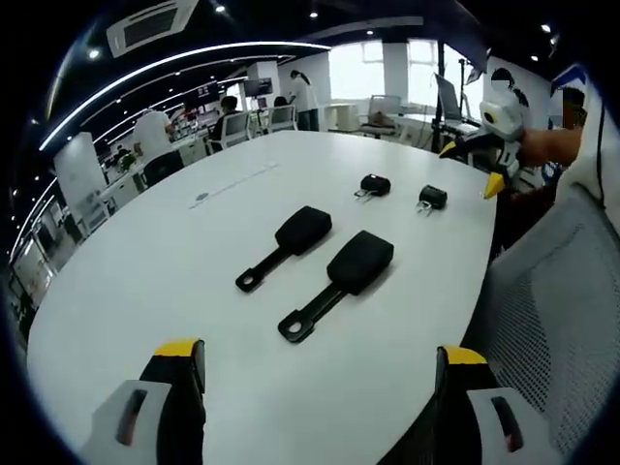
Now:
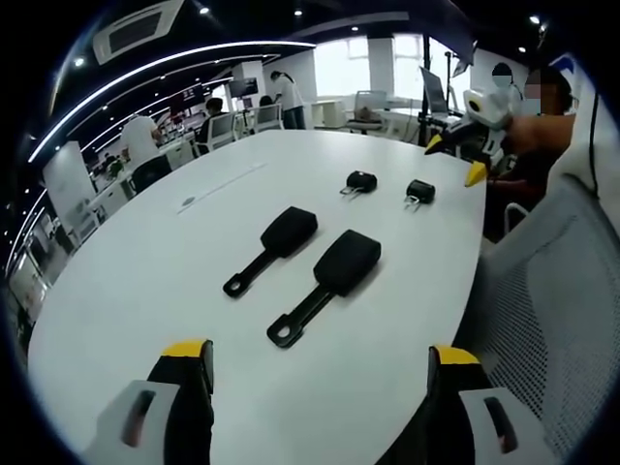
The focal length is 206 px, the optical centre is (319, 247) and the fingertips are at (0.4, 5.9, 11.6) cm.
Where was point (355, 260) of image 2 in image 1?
[368, 260]
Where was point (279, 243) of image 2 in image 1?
[293, 241]
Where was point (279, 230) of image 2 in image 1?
[293, 228]
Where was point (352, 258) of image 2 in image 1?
[365, 258]
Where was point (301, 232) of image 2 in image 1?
[315, 232]
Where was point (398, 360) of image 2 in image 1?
[407, 360]
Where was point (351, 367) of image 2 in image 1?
[360, 365]
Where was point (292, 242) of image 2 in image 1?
[306, 241]
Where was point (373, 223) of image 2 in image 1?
[386, 225]
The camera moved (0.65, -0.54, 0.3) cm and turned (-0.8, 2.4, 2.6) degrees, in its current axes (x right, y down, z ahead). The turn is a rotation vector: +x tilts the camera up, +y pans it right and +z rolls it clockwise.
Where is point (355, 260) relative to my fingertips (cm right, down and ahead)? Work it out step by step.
Match in image 1: (368, 260)
Lens distortion: small
Without the rotation = (368, 260) rotated by (0.8, -2.4, -2.6) degrees = (359, 255)
Disparity in y = 255 − 260 = -5 px, too small to triangulate
Depth ≈ 22.1 cm
Right of the camera = (x − centre x) × depth ÷ focal length = (355 − 319) × 22.1 ÷ 206 = 3.9 cm
Down from the camera = (y − centre y) × depth ÷ focal length = (260 − 247) × 22.1 ÷ 206 = 1.4 cm
From the fingertips = (right, down, depth) − fingertips = (3.9, 1.4, 22.1) − (0.4, 5.9, 11.6) = (3.5, -4.5, 10.5) cm
Would the fingertips close on that exact spot? no
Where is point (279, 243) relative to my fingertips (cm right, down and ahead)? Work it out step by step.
Match in image 1: (293, 241)
Lens distortion: small
Without the rotation = (293, 241) rotated by (0.8, -2.4, -2.6) degrees = (284, 239)
Disparity in x = 284 − 279 = 5 px, too small to triangulate
Depth ≈ 26.1 cm
Right of the camera = (x − centre x) × depth ÷ focal length = (279 − 319) × 26.1 ÷ 206 = -5.1 cm
Down from the camera = (y − centre y) × depth ÷ focal length = (243 − 247) × 26.1 ÷ 206 = -0.5 cm
From the fingertips = (right, down, depth) − fingertips = (-5.1, -0.5, 26.1) − (0.4, 5.9, 11.6) = (-5.5, -6.4, 14.5) cm
Would the fingertips close on that exact spot? no
